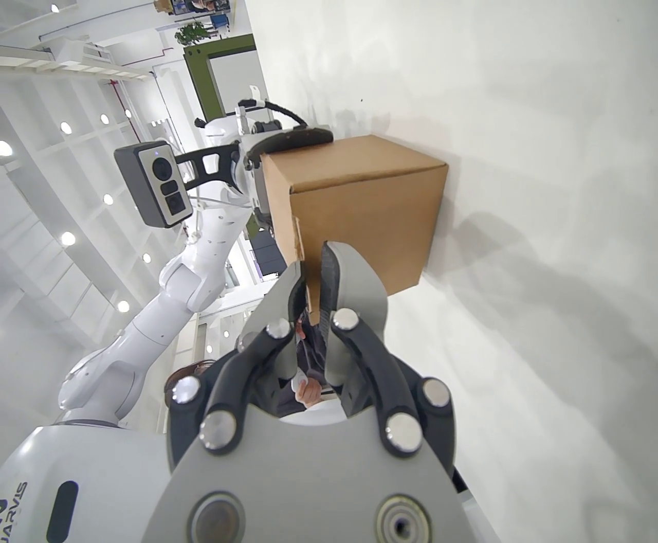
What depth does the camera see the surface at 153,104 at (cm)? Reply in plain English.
The distance between the lens and the surface at 153,104 is 610.9 cm.
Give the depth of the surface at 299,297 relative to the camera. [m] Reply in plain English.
The surface at 299,297 is at a depth of 0.108 m.
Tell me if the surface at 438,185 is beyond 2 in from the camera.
yep
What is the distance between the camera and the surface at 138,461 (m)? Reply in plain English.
The surface at 138,461 has a depth from the camera of 0.317 m.
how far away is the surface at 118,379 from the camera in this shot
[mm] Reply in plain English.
From where the picture was taken, the surface at 118,379 is about 456 mm away.
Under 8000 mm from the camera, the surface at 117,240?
yep
